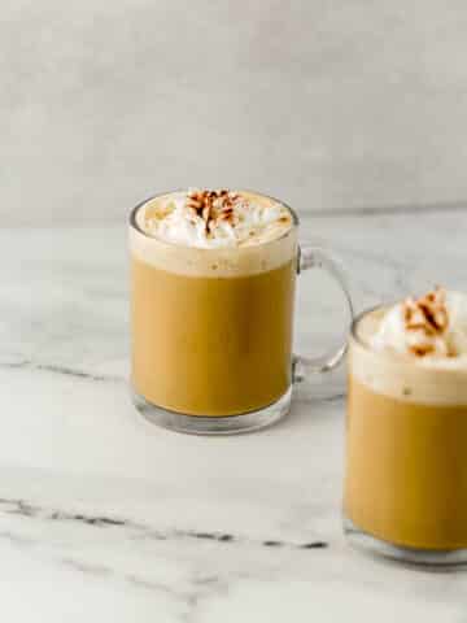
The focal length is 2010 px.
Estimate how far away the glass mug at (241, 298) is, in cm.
97.0
